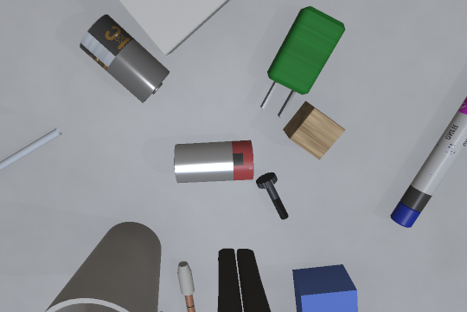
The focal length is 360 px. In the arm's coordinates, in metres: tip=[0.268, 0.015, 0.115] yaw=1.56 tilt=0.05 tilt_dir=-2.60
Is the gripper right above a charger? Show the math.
Charger: at (303, 53)
Spot straight below the gripper: (224, 134)
Gap right in the image ≈ 0.045 m
Gap up in the image ≈ 0.053 m
Image right, in the arm's axes = (cos(yaw), sin(yaw)) = (cos(1.56), sin(1.56)) = (0.011, 1.000)
Image up, in the arm's axes = (-sin(yaw), cos(yaw)) = (-1.000, 0.011)
Move = gap right × image right + gap up × image up = 0.045 × (0.011, 1.000) + 0.053 × (-1.000, 0.011) = (-0.053, 0.046) m
New position = tip + move = (0.268, 0.015) + (-0.053, 0.046) = (0.215, 0.061) m
Distance to move = √((-0.053)² + 0.046²) = 0.070 m
Lined up (within 0.02 m)? 0.070 ≥ 0.02, so no
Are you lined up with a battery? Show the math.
Battery: at (214, 161)
Spot straight below the gripper: (224, 134)
Gap right in the image ≈ -0.007 m
Gap up in the image ≈ -0.010 m
Image right, in the arm's axes = (cos(yaw), sin(yaw)) = (cos(1.56), sin(1.56)) = (0.011, 1.000)
Image up, in the arm's axes = (-sin(yaw), cos(yaw)) = (-1.000, 0.011)
Move = gap right × image right + gap up × image up = -0.007 × (0.011, 1.000) + (-0.010) × (-1.000, 0.011) = (0.010, -0.007) m
New position = tip + move = (0.268, 0.015) + (0.010, -0.007) = (0.278, 0.008) m
Distance to move = √(0.010² + (-0.007)²) = 0.012 m
Lined up (within 0.02 m)? 0.012 < 0.02, so yes
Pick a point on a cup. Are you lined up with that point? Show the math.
Cup: at (116, 274)
Spot straight below the gripper: (224, 134)
Gap right in the image ≈ -0.061 m
Gap up in the image ≈ -0.062 m
Image right, in the arm's axes = (cos(yaw), sin(yaw)) = (cos(1.56), sin(1.56)) = (0.011, 1.000)
Image up, in the arm's axes = (-sin(yaw), cos(yaw)) = (-1.000, 0.011)
Move = gap right × image right + gap up × image up = -0.061 × (0.011, 1.000) + (-0.062) × (-1.000, 0.011) = (0.061, -0.062) m
New position = tip + move = (0.268, 0.015) + (0.061, -0.062) = (0.329, -0.047) m
Distance to move = √(0.061² + (-0.062)²) = 0.087 m
Lined up (within 0.02 m)? 0.087 ≥ 0.02, so no
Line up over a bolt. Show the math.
Bolt: at (272, 192)
Spot straight below the gripper: (224, 134)
Gap right in the image ≈ 0.033 m
Gap up in the image ≈ -0.038 m
Image right, in the arm's axes = (cos(yaw), sin(yaw)) = (cos(1.56), sin(1.56)) = (0.011, 1.000)
Image up, in the arm's axes = (-sin(yaw), cos(yaw)) = (-1.000, 0.011)
Move = gap right × image right + gap up × image up = 0.033 × (0.011, 1.000) + (-0.038) × (-1.000, 0.011) = (0.038, 0.033) m
New position = tip + move = (0.268, 0.015) + (0.038, 0.033) = (0.306, 0.048) m
Distance to move = √(0.038² + 0.033²) = 0.050 m
Lined up before moving (within 0.02 m)? 0.050 ≥ 0.02, so no
